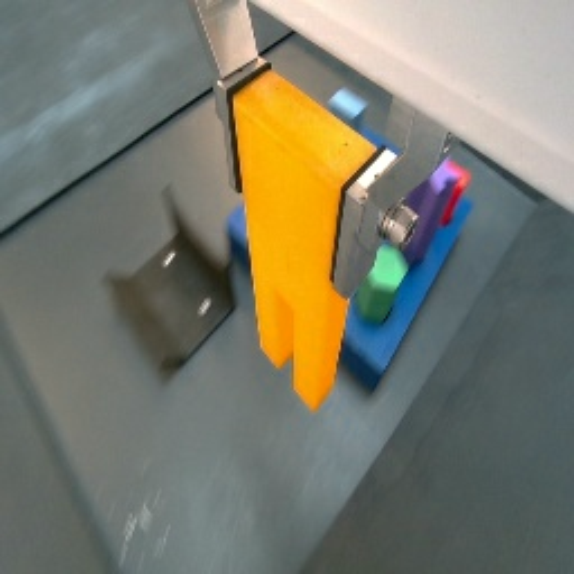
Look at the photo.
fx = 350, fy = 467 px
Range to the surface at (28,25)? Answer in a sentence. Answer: The surface at (28,25) appears at a camera distance of 19.0in.
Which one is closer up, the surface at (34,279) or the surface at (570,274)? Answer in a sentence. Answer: Comparing how far the surface at (34,279) and the surface at (570,274) are from the camera, the nearer is the surface at (570,274).
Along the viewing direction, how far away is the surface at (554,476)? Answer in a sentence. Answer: The surface at (554,476) is at a depth of 10.0in.
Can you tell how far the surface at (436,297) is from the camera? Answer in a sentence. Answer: The distance from the camera to the surface at (436,297) is 17.9in.
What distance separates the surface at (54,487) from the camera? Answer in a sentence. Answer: In camera coordinates, the surface at (54,487) has a depth of 13.3in.
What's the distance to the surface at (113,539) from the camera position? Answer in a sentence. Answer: From the viewpoint of this photo, the surface at (113,539) is 13.3in away.
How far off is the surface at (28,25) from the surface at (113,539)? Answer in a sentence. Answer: The straight-line distance between the surface at (113,539) and the surface at (28,25) is 20.3in.
